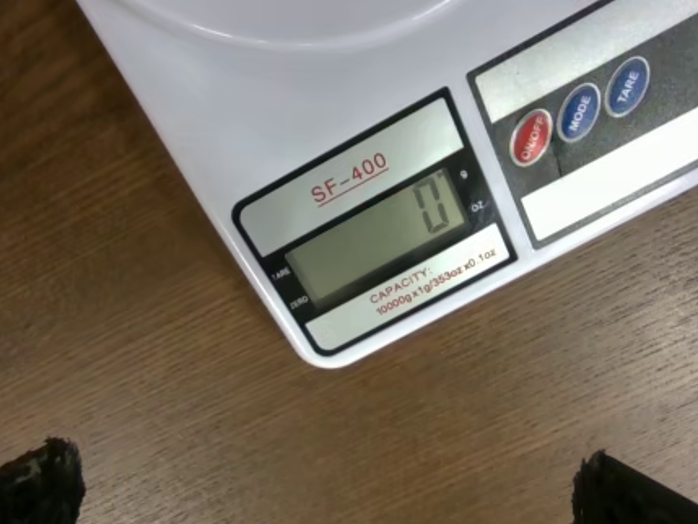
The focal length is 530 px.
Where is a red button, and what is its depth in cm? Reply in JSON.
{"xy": [529, 139], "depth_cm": 14.8}
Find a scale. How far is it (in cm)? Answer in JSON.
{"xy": [414, 139], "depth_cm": 14.5}
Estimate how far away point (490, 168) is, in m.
0.151
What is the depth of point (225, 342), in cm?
18.1
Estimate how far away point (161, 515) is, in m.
0.200
